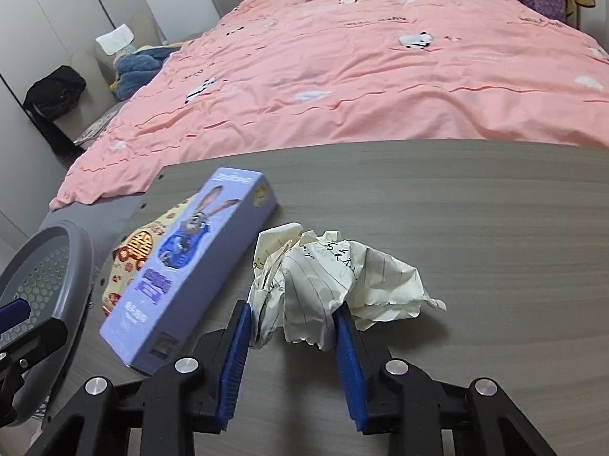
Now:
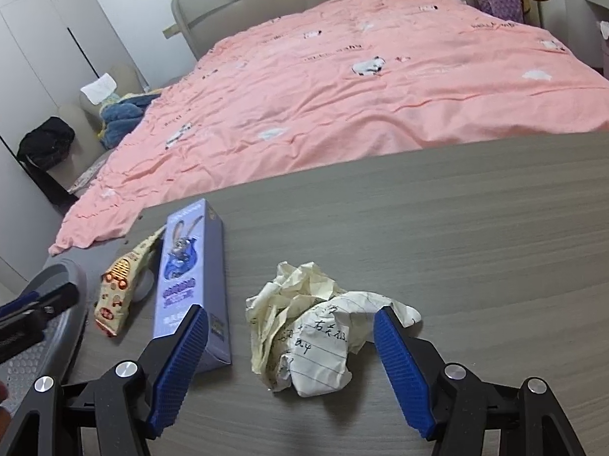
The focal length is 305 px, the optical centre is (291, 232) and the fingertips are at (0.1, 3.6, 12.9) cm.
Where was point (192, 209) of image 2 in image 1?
[239, 179]
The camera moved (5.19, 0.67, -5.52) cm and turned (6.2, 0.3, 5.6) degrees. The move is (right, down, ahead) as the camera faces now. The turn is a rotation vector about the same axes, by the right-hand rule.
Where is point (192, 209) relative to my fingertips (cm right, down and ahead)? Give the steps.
Match in image 1: (239, 179)
Lens distortion: too large to triangulate
Depth by eye: about 26.6 cm
Right of the camera: about -9.0 cm
Down from the camera: about -2.1 cm
Offset = (right, down, depth) - fingertips = (-9.0, -2.1, 26.6) - (0.1, 3.6, 12.9) = (-9.1, -5.7, 13.7) cm
Is that point where the fingertips would close? no
